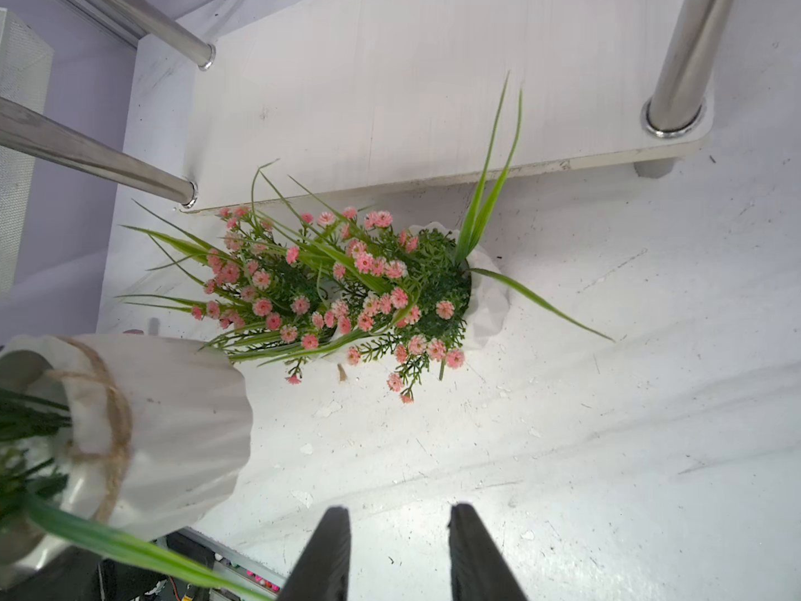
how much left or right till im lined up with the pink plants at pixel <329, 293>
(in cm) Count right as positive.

-4.4

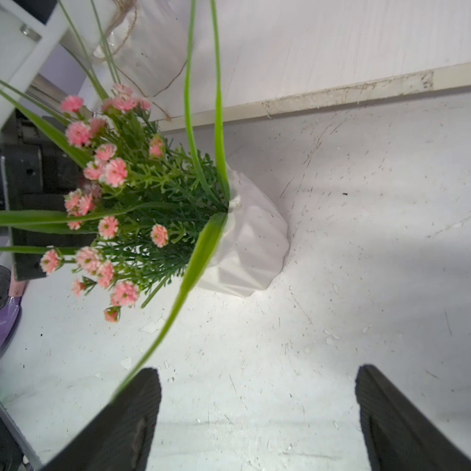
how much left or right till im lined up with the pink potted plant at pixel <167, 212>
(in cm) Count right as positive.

-4.3

